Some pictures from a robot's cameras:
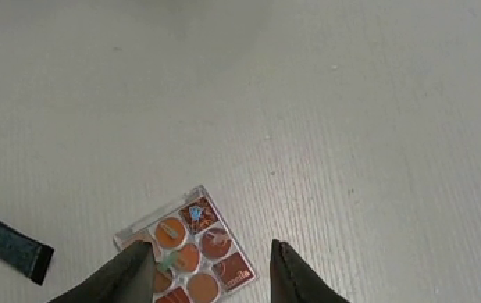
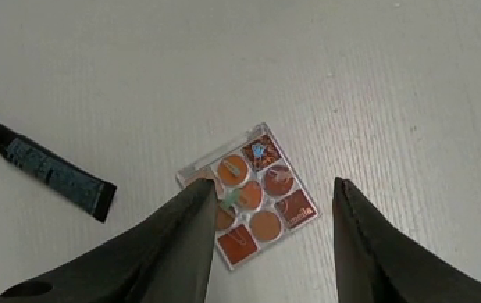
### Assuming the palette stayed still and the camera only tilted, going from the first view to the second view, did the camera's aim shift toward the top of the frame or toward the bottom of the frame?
toward the bottom of the frame

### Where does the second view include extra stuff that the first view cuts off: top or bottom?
bottom

